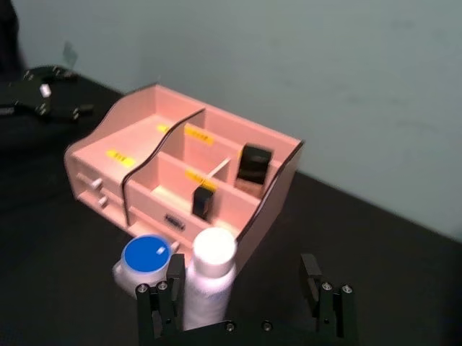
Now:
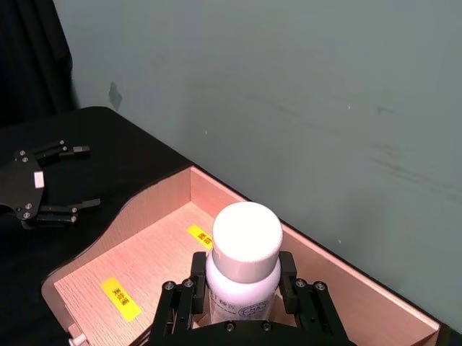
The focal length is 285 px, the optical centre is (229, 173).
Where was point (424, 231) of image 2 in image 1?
[306, 123]
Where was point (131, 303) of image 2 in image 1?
[128, 159]
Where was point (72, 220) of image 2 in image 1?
[74, 118]
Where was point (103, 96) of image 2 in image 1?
[57, 56]
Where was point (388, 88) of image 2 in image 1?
[277, 30]
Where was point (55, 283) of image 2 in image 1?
[74, 152]
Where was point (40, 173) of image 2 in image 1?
[47, 84]
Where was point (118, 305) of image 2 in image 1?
[119, 161]
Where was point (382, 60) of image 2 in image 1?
[272, 12]
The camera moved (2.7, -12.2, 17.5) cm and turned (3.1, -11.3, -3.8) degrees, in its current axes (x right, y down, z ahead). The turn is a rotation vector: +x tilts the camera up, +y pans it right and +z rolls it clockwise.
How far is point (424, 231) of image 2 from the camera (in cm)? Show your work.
Same point in image 1: (306, 123)
Lens distortion: small
With the camera's turn undone = (306, 123) rotated by (-3.1, 11.3, 3.8) degrees = (373, 143)
Parallax in y = 143 - 231 = -88 px
Pixels from centre = 143 - 173 = -30 px
Depth = (focal length * move down - pixels from centre * move ahead) / parallax = (285 * (-12.2) - (-30) * 17.5) / (-88) = (-3477 - (-525)) / (-88) = -2952 / (-88) = 33.5 cm
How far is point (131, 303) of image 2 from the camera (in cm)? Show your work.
Same point in image 1: (128, 159)
Lens distortion: small
With the camera's turn undone = (128, 159) rotated by (-3.1, 11.3, 3.8) degrees = (189, 170)
Parallax in y = 170 - 303 = -133 px
Pixels from centre = 170 - 173 = -3 px
Depth = (focal length * move down - pixels from centre * move ahead) / parallax = (285 * (-12.2) - (-3) * 17.5) / (-133) = (-3477 - (-52.5)) / (-133) = -3424.5 / (-133) = 25.7 cm
